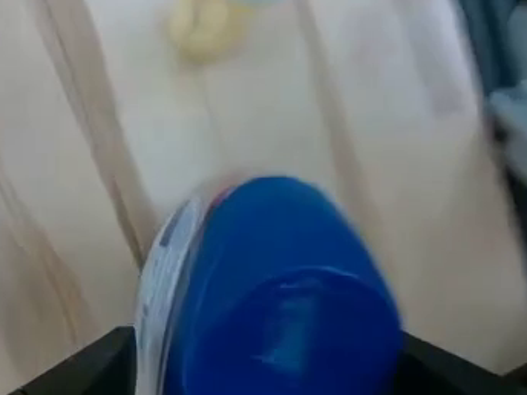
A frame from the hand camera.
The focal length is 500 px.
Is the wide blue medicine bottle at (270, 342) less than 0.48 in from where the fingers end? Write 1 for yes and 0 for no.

0

